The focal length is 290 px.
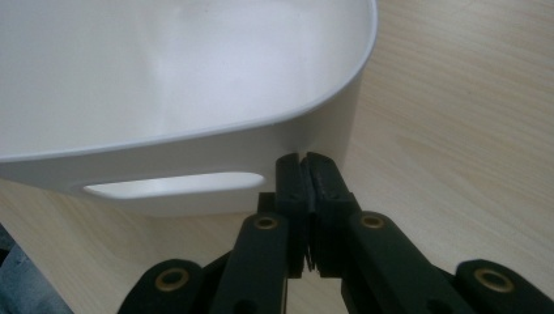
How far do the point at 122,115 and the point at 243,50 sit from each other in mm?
127

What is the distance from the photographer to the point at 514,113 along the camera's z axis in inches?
8.56

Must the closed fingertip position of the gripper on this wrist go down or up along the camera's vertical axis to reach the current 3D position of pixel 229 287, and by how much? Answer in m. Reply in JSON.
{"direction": "down", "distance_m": 0.017}

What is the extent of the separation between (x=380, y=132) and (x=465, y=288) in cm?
18.5

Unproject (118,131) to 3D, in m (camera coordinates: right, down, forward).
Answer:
(-0.133, -0.021, 0.237)

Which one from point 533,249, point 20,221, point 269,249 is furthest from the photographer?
point 20,221

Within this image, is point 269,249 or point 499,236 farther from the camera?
point 499,236

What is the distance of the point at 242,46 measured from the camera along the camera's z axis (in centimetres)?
28.1

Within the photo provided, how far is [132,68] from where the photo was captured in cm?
26.0

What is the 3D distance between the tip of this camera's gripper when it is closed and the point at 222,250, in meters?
0.131

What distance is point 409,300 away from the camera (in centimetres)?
4.8

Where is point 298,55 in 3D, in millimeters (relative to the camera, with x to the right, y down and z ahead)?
(20, -94, 264)

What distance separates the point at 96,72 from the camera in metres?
0.228

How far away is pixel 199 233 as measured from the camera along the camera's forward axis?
22.3 cm

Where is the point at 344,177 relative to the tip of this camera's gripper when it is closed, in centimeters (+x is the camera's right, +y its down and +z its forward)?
(4.4, 0.9, 10.8)

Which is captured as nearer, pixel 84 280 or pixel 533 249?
pixel 533 249

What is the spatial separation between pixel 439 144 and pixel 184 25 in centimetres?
27.2

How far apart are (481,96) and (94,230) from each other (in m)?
0.338

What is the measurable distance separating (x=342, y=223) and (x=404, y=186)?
0.511ft

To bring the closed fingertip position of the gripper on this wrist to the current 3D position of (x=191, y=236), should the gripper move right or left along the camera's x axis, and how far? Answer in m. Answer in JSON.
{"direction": "left", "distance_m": 0.076}

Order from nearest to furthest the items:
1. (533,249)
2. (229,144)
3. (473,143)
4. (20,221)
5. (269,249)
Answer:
(269,249) → (229,144) → (533,249) → (473,143) → (20,221)

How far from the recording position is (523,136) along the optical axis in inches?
8.26

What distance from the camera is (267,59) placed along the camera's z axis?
0.270 m

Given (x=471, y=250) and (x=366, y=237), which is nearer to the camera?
(x=366, y=237)

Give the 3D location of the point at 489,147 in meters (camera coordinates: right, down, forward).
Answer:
(0.159, -0.007, 0.211)

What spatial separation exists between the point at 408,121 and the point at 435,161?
38 mm

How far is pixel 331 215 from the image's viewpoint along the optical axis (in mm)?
76
